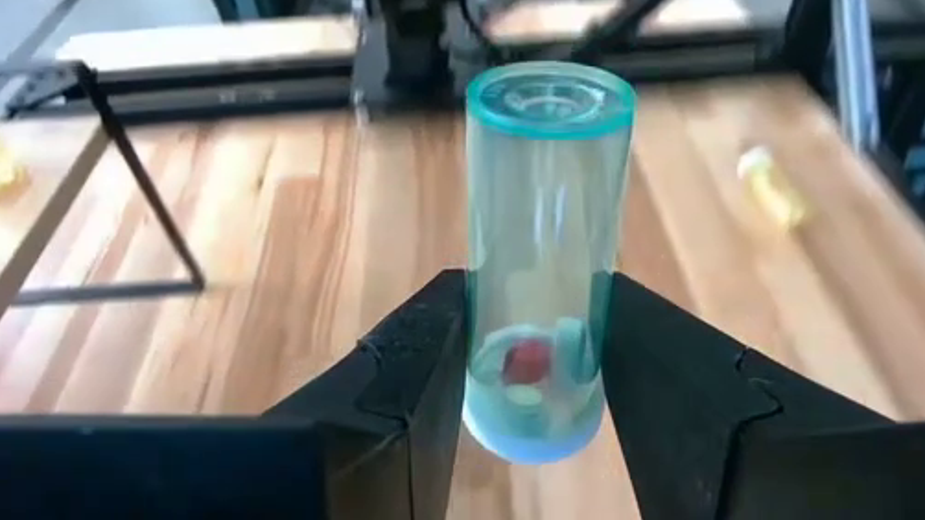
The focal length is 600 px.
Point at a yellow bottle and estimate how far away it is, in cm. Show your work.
Location: (780, 200)
Endpoints: (746, 154), (797, 224)
Span in the image = √((797 - 746)² + (224 - 154)²) = 87 px
Real span ≈ 6.5 cm
Depth = focal length · real span / span in the image = 600 · 6.5 / 87 = 44.8 cm
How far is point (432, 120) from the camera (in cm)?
53.9
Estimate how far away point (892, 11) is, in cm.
60.0
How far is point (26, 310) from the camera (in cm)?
40.2
